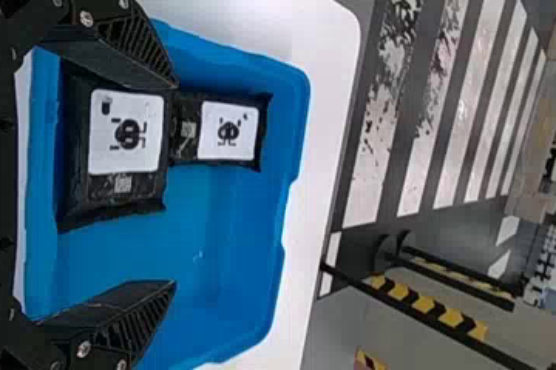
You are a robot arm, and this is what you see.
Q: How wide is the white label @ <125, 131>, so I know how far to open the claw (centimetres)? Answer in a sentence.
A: That'd be about 5.4 centimeters.
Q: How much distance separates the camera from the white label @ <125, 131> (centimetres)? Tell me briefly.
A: 26.0 centimeters.
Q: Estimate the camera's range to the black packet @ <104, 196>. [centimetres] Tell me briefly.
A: Looks like 26.8 centimeters.
